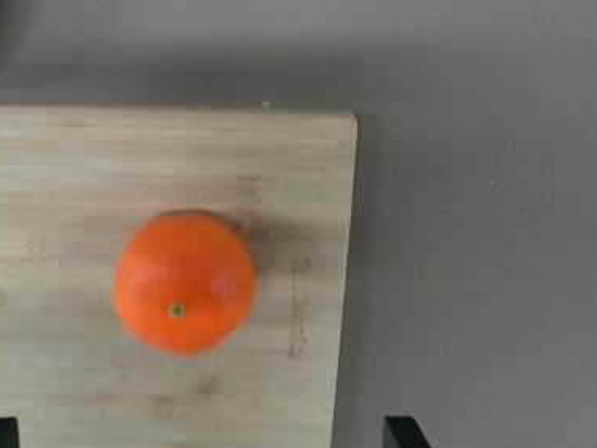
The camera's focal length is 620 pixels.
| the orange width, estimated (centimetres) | 7.5 |
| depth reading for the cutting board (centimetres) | 39.3 |
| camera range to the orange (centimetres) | 30.3 |
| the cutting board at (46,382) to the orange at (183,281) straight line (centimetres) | 15.2 |
